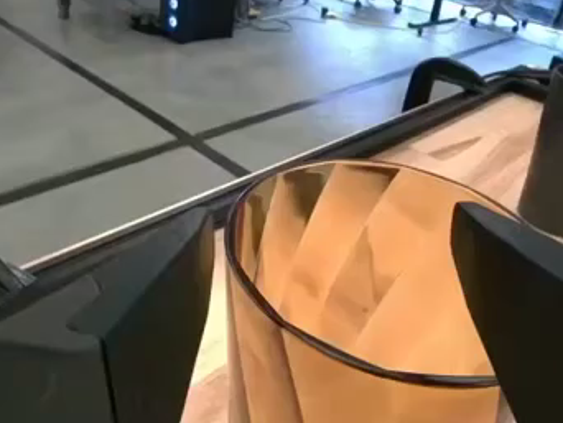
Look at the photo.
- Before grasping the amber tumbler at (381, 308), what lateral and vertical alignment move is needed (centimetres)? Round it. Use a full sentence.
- The end effector points straight at the amber tumbler at (381, 308) after shifting 2 cm right and 5 cm down.
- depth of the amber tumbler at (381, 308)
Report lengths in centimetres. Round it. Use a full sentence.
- The camera is separated from the amber tumbler at (381, 308) by 17 cm.
